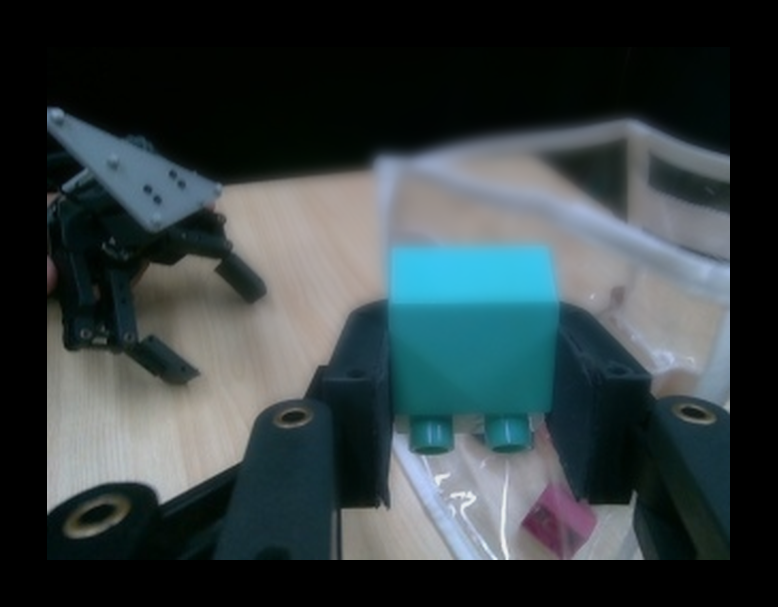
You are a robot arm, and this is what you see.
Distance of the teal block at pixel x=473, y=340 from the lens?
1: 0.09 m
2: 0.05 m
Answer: 1
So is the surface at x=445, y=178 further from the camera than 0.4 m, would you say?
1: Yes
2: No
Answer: 2
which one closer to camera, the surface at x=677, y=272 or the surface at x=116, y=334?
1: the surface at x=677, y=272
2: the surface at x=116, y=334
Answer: 1
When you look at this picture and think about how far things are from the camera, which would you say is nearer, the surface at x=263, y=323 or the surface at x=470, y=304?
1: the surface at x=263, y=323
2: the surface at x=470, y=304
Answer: 2
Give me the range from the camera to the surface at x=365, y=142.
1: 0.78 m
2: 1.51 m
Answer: 2
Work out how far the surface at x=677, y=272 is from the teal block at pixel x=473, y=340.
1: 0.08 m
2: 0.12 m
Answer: 1
